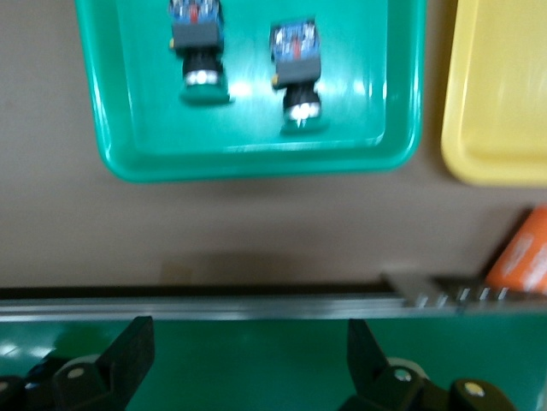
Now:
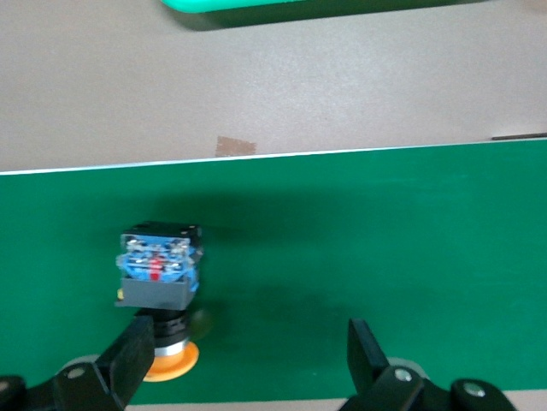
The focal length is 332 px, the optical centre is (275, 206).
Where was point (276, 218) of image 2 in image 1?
[191, 361]
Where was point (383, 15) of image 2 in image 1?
[294, 178]
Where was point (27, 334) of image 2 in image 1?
out of view
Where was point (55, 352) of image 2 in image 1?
out of view
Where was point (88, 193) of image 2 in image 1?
[49, 337]
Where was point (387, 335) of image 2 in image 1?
out of view
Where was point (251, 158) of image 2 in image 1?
[172, 320]
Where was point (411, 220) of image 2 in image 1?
[291, 366]
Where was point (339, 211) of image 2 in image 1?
[238, 358]
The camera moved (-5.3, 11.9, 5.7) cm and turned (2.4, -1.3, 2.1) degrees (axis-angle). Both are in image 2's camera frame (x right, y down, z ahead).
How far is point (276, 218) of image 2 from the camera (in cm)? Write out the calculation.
Match in image 1: (191, 361)
Lens distortion: small
With the camera's turn undone = (191, 361) rotated by (-2.4, 1.3, -2.1) degrees = (203, 380)
Parallax in y = 380 - 218 = 162 px
Pixels from centre = 380 - 206 = 174 px
Depth = (focal length × move down - pixels from centre × move ahead) / parallax = (332 × 11.9 - 174 × 5.7) / 162 = (3950.8 - 991.8) / 162 = 2959 / 162 = 18.3 cm
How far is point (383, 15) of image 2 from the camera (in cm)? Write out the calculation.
Match in image 1: (294, 178)
Lens distortion: small
With the camera's turn undone = (294, 178) rotated by (-2.4, 1.3, -2.1) degrees = (301, 191)
Parallax in y = 191 - 15 = 176 px
Pixels from centre = 191 - 206 = -15 px
Depth = (focal length × move down - pixels from centre × move ahead) / parallax = (332 × 11.9 - (-15) × 5.7) / 176 = (3950.8 - (-85.5)) / 176 = 4036.3 / 176 = 22.9 cm
